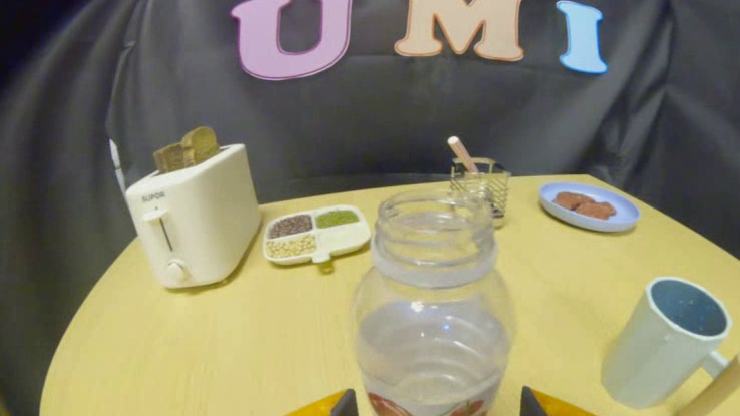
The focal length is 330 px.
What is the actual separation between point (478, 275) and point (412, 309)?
0.072ft

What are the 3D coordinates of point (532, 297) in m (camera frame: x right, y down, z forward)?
(0.164, 0.101, 0.291)

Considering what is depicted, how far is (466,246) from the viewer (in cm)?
8.3

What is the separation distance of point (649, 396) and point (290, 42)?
845 mm

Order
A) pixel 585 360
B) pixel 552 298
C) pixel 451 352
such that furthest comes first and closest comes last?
pixel 552 298 > pixel 585 360 > pixel 451 352

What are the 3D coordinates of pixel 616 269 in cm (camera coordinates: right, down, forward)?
(30.7, 7.7, 32.2)

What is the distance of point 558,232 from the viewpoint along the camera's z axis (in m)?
0.427

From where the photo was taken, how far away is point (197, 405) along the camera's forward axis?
7.66 inches

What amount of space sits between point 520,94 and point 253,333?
0.790 meters

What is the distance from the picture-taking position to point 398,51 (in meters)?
0.652

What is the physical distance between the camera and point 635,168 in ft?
2.638

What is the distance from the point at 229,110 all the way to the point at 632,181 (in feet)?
3.819

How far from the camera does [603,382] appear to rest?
171mm

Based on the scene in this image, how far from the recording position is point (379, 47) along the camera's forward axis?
2.115 ft

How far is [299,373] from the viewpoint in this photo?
22.7 cm

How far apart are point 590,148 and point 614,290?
67.9 centimetres

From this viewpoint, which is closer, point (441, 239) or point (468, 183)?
point (441, 239)

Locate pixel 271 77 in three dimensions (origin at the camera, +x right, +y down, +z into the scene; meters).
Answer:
(-0.230, -0.332, 0.649)

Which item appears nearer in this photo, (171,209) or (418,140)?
(171,209)

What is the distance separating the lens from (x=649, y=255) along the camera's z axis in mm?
344

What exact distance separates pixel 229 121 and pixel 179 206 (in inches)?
17.20

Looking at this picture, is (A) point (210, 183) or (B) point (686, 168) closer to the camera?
(A) point (210, 183)

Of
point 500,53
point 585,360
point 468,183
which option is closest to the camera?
point 585,360
